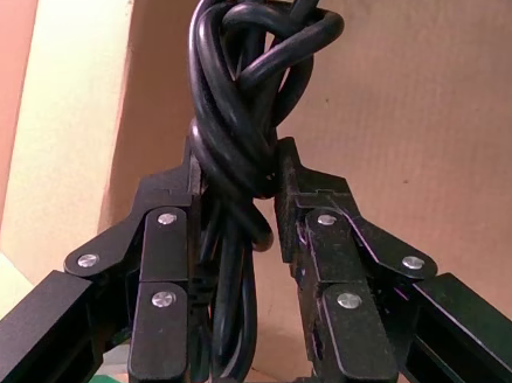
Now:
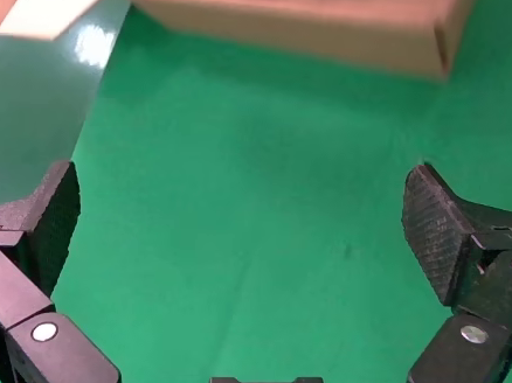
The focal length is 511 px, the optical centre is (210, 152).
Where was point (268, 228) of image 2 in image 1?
out of view
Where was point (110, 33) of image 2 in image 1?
hidden
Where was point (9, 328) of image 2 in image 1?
on the gripper
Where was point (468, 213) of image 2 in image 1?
on the gripper
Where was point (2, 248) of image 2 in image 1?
on the gripper
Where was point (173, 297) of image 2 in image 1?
out of view
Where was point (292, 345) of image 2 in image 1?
out of view
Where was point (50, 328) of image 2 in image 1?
on the gripper
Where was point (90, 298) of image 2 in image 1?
out of view
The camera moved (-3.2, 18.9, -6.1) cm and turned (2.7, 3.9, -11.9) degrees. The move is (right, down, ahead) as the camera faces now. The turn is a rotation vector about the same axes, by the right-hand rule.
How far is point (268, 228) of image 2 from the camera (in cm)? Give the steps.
Match in image 1: out of view, so can't triangulate
Depth by eye ≈ 26.7 cm
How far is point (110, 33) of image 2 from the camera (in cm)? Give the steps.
Match in image 1: hidden, so can't triangulate
Depth by eye ≈ 35.1 cm
